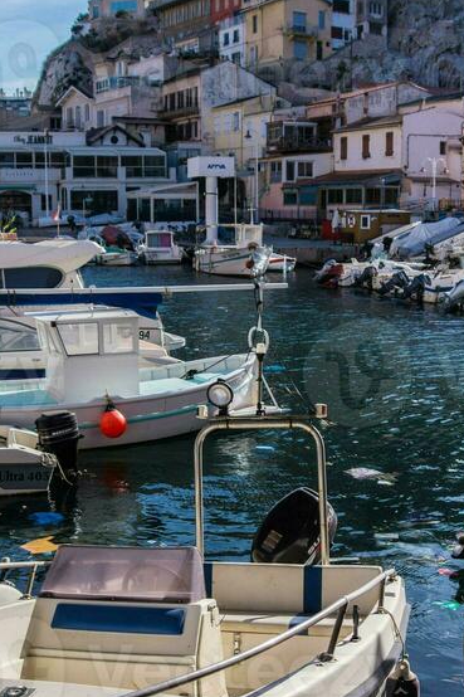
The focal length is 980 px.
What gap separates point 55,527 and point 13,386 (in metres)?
4.02

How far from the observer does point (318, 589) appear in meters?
6.80

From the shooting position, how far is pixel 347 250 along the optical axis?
57.9 meters

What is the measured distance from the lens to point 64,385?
56.1 feet

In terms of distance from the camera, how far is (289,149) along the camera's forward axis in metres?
72.5

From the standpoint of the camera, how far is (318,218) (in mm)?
67880

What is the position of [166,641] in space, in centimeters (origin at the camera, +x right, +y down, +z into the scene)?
(-36, 162, 535)

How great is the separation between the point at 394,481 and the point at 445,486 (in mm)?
833

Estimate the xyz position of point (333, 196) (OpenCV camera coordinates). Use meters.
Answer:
(7.00, -10.38, 67.62)

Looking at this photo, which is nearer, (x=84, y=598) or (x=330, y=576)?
(x=84, y=598)

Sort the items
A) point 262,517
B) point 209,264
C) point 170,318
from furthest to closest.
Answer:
point 209,264 > point 170,318 > point 262,517

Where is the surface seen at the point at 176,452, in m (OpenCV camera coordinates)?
(-0.99, 1.86, 17.47)

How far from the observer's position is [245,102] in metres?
78.5

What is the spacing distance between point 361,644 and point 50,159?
249ft

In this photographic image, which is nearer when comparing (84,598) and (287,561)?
(84,598)

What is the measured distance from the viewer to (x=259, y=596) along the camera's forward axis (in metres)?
6.84

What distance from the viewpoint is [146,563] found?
5.70 metres

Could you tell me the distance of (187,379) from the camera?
62.5 feet

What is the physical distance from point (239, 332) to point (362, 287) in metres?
14.2

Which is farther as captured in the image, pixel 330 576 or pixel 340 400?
pixel 340 400

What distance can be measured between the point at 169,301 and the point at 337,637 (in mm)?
39348

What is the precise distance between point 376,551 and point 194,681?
764cm

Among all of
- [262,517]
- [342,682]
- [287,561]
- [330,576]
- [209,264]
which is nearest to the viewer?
[342,682]
